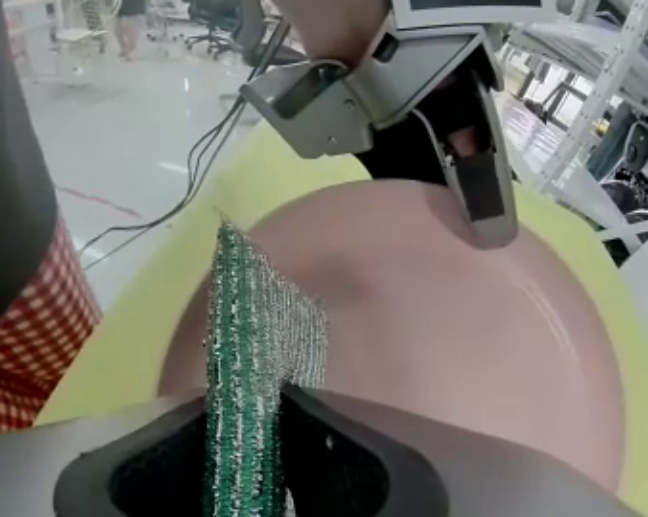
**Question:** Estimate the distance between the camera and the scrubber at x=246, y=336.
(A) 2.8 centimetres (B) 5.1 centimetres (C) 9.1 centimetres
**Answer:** C

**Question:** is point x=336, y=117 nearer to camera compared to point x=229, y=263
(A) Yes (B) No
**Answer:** B

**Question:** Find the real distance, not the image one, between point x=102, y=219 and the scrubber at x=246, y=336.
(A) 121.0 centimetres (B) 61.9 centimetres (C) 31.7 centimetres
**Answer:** A

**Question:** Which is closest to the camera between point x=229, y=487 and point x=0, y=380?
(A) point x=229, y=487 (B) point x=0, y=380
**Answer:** A

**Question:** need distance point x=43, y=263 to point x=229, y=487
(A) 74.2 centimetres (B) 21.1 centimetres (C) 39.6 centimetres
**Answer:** B

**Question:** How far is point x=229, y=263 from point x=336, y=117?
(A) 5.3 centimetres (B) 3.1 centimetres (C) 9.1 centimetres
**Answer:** C

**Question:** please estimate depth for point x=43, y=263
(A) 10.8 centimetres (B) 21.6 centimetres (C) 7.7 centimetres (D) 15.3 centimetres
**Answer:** D

